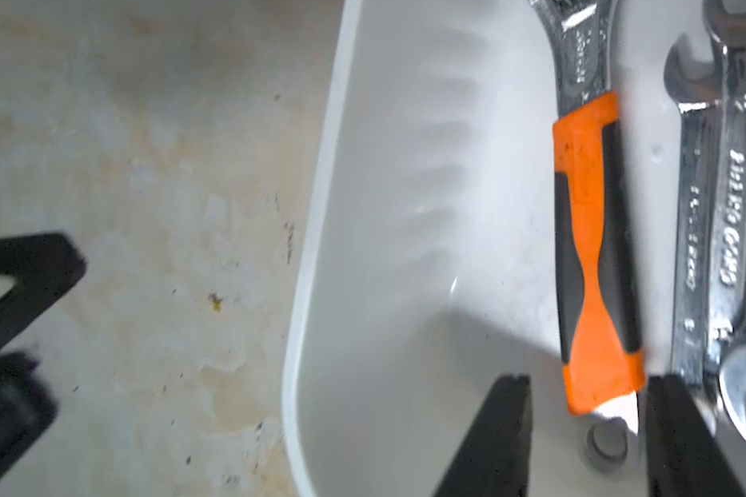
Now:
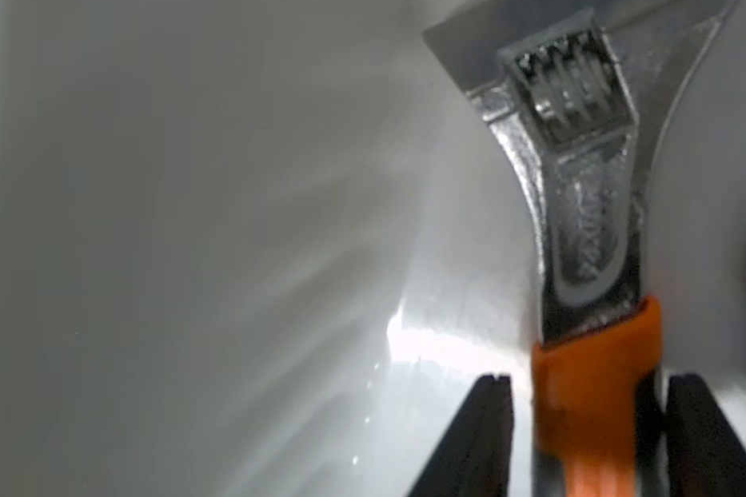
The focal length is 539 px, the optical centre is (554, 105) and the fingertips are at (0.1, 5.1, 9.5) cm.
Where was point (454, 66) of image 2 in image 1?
out of view
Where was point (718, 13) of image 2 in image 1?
out of view
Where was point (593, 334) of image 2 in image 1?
[581, 106]
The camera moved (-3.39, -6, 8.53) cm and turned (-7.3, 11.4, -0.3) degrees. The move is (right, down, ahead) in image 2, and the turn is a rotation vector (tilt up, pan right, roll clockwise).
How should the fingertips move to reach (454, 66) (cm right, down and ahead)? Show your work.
Same point in image 1: out of view, so can't triangulate
Estimated depth: about 8.4 cm
Right of the camera = (x - centre x) * depth / focal length = (454 - 554) * 8.4 / 539 = -1.6 cm
Down from the camera = (y - centre y) * depth / focal length = (66 - 105) * 8.4 / 539 = -0.6 cm
From the fingertips = (right, down, depth) - fingertips = (-1.6, -0.6, 8.4) - (0.1, 5.1, 9.5) = (-1.7, -5.7, -1.1) cm
Between the fingers? no
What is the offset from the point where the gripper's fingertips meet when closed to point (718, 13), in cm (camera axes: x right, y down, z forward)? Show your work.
Same point in image 1: out of view, so can't triangulate
Estimated depth: about 8.3 cm
Right of the camera = (x - centre x) * depth / focal length = (718 - 554) * 8.3 / 539 = 2.5 cm
Down from the camera = (y - centre y) * depth / focal length = (13 - 105) * 8.3 / 539 = -1.4 cm
From the fingertips = (right, down, depth) - fingertips = (2.5, -1.4, 8.3) - (0.1, 5.1, 9.5) = (2.4, -6.5, -1.2) cm
Between the fingers? no
